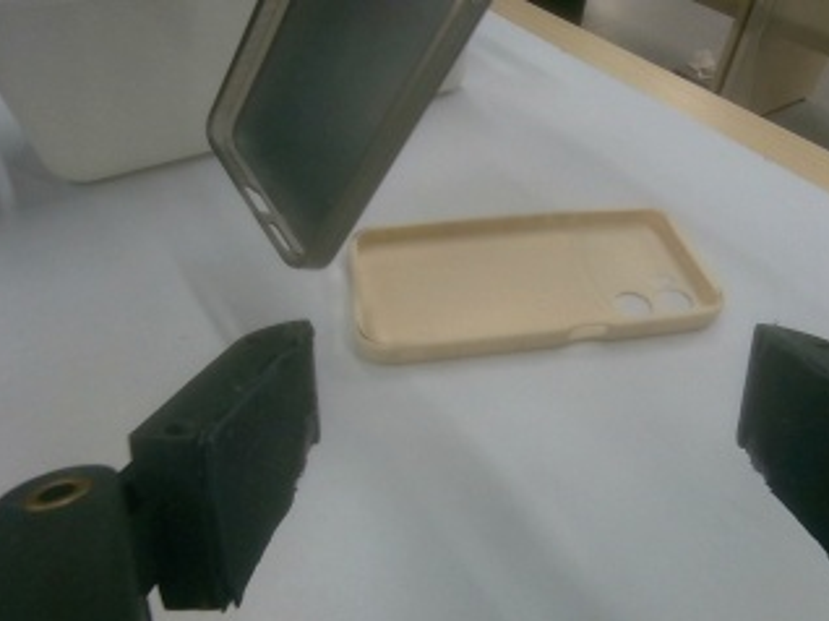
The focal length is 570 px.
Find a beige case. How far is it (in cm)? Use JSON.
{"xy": [533, 280], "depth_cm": 27.3}
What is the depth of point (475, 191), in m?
0.322
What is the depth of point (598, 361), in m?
0.242
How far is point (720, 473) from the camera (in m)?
0.208
